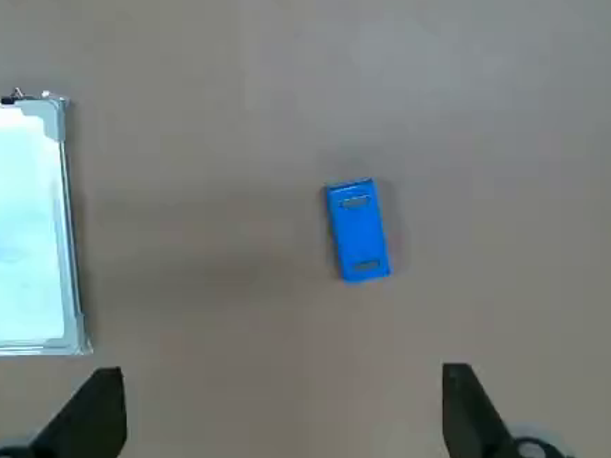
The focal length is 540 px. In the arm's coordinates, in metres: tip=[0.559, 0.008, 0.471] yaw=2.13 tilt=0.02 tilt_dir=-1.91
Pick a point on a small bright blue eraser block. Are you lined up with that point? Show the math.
Small bright blue eraser block: at (354, 208)
Spot straight below the gripper: (317, 186)
Gap right in the image ≈ 0.040 m
Gap up in the image ≈ -0.020 m
Image right, in the arm's axes = (cos(yaw), sin(yaw)) = (cos(2.13), sin(2.13)) = (-0.531, 0.848)
Image up, in the arm's axes = (-sin(yaw), cos(yaw)) = (-0.848, -0.531)
Move = gap right × image right + gap up × image up = 0.040 × (-0.531, 0.848) + (-0.020) × (-0.848, -0.531) = (-0.004, 0.045) m
Target = tip + move = (0.559, 0.008) + (-0.004, 0.045) = (0.555, 0.053) m
Length of the move = √((-0.004)² + 0.045²) = 0.045 m
Lined up (within 0.02 m)? 0.045 ≥ 0.02, so no
